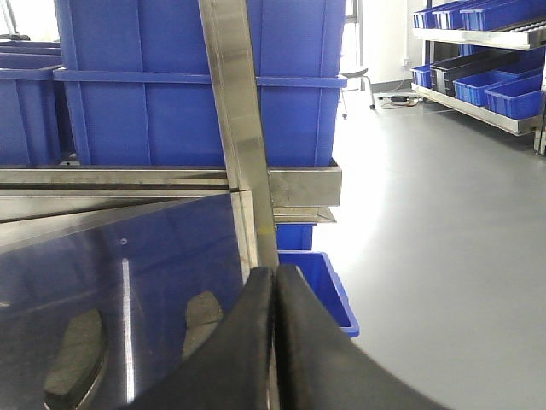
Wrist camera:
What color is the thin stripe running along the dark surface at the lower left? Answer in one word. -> White
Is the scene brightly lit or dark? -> Brightly lit
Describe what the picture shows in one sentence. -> An indoor workspace with a smooth grey floor, blue plastic bins on metal racks, and a dark surface at the lower left with two dark oblong objects on it.
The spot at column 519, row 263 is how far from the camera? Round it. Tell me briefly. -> Maybe 81 inches.
